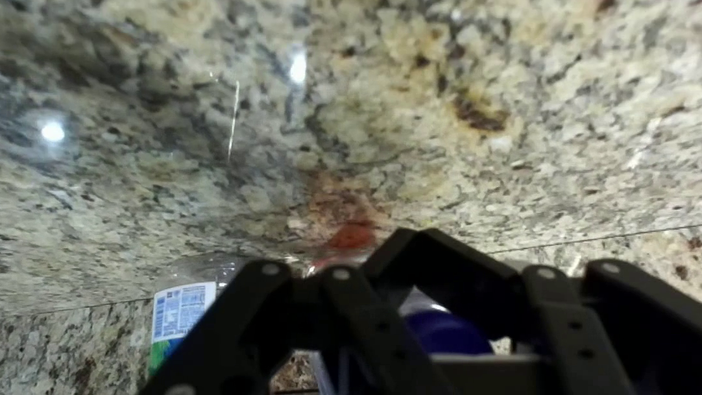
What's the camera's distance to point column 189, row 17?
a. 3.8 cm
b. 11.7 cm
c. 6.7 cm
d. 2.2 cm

b. 11.7 cm

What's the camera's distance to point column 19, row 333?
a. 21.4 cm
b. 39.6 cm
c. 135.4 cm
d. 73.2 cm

b. 39.6 cm

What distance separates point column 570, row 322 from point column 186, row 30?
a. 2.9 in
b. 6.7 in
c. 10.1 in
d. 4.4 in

d. 4.4 in

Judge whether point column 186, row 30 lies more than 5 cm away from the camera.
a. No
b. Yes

b. Yes

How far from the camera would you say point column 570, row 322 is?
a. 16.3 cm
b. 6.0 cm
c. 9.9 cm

c. 9.9 cm

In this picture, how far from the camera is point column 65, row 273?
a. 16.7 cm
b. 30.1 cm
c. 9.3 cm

b. 30.1 cm

